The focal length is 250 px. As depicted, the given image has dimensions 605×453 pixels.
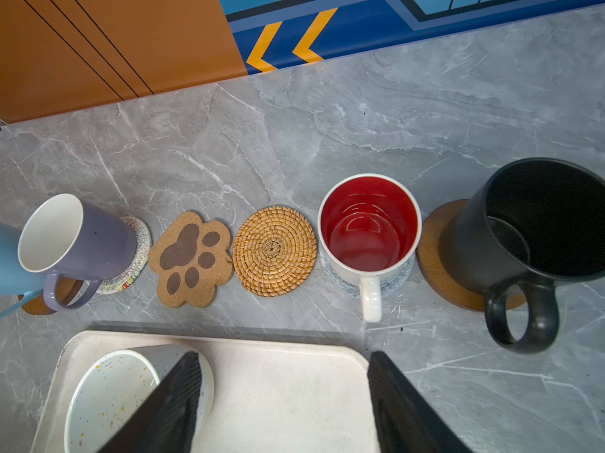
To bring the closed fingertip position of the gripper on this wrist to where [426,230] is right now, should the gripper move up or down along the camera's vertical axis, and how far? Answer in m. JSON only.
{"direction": "up", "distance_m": 0.044}

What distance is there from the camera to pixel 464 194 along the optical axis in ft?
0.984

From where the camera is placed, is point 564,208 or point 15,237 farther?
point 15,237

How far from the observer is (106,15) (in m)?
0.359

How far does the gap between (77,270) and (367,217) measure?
332 mm

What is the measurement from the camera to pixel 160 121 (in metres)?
0.429

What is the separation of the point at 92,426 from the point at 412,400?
27.5 centimetres

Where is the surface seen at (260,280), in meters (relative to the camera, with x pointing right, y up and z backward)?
(-0.051, -0.060, -0.302)

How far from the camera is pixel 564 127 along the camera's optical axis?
30.5 centimetres

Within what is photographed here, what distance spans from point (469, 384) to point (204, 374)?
0.247m

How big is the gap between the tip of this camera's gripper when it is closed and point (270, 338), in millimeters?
203

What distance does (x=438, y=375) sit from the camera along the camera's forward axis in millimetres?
250

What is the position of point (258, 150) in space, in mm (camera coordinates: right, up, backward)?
(-67, 105, -371)

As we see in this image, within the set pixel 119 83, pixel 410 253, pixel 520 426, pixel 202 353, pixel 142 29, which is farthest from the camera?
pixel 119 83

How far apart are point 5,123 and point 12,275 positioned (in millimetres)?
511

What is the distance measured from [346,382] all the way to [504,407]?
0.134 metres

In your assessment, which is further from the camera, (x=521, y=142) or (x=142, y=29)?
(x=142, y=29)

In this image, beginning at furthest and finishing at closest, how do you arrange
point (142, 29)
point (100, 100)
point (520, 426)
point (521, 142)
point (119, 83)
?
point (100, 100), point (119, 83), point (142, 29), point (521, 142), point (520, 426)

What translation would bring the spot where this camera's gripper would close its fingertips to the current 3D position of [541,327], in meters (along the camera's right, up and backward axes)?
(0.159, -0.012, -0.079)

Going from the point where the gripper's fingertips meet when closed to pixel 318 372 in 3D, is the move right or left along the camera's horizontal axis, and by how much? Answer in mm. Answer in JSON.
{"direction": "right", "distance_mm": 22}

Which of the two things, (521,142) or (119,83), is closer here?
(521,142)

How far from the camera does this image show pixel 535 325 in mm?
175

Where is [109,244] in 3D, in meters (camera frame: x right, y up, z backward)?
(-0.237, -0.021, -0.301)

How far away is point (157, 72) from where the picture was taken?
44.7 cm

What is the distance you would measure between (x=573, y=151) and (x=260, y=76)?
1.379 ft

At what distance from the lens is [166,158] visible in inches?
15.71

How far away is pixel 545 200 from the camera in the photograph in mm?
217
